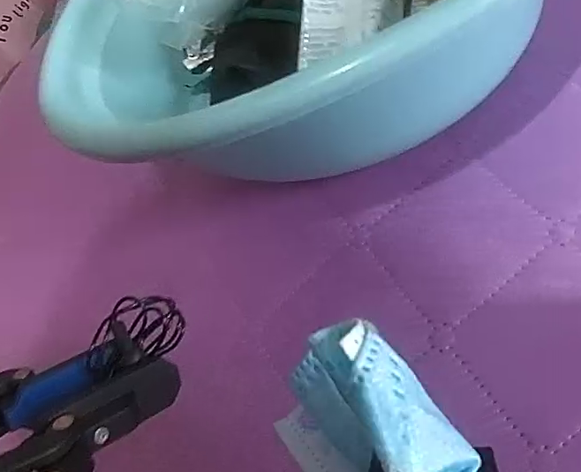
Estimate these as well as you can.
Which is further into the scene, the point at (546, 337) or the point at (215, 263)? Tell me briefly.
Probably the point at (215, 263).

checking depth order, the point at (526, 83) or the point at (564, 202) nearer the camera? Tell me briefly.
The point at (564, 202) is closer to the camera.

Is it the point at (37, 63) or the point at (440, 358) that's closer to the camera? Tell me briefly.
The point at (440, 358), I think.

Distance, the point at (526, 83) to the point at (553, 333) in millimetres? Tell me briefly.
Estimated: 117 mm.

